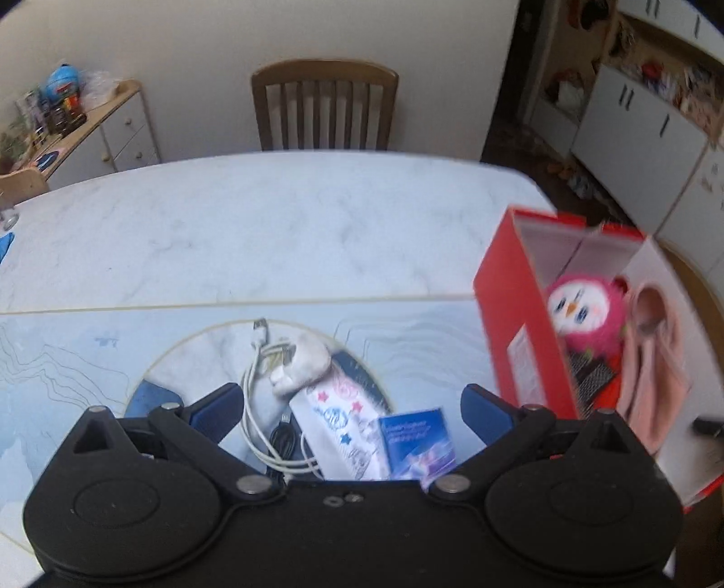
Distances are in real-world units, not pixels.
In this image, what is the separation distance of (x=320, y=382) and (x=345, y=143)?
1.01 meters

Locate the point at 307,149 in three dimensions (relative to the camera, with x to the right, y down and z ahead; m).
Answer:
(-0.170, -0.549, 1.075)

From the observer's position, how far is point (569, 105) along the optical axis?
6.309 feet

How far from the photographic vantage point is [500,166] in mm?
2011

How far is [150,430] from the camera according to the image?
79mm

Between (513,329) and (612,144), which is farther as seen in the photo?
(612,144)

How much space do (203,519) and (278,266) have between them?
0.33 metres

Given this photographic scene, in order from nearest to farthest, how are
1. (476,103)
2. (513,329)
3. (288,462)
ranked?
(288,462), (513,329), (476,103)

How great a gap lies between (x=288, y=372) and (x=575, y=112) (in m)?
2.85

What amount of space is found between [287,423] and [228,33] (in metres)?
1.13

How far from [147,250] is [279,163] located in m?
0.24

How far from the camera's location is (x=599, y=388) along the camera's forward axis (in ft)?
0.74

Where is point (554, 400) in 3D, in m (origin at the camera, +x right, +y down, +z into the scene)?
(0.127, 0.060, 0.185)

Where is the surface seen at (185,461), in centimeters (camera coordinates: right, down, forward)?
(-4.1, 3.7, 6.8)

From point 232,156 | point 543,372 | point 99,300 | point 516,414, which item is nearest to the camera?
point 516,414

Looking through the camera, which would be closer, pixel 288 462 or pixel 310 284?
pixel 288 462

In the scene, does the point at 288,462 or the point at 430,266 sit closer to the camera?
the point at 288,462

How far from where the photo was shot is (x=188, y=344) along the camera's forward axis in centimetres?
29.2

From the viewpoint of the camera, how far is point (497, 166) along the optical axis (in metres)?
2.01

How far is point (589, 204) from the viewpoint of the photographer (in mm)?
1874

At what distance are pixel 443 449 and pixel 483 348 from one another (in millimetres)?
123

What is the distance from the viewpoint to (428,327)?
319mm

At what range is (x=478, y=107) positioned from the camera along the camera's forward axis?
104.5 centimetres
